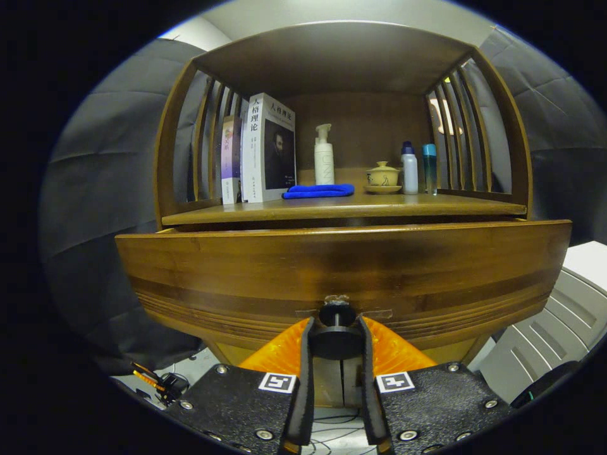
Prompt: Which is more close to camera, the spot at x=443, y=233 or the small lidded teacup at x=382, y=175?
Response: The spot at x=443, y=233.

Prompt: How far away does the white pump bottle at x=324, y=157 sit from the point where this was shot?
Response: 43.7 centimetres.

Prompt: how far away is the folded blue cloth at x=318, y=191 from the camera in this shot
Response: 41.5 centimetres.

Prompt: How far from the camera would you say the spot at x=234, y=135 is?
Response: 40.5 centimetres.

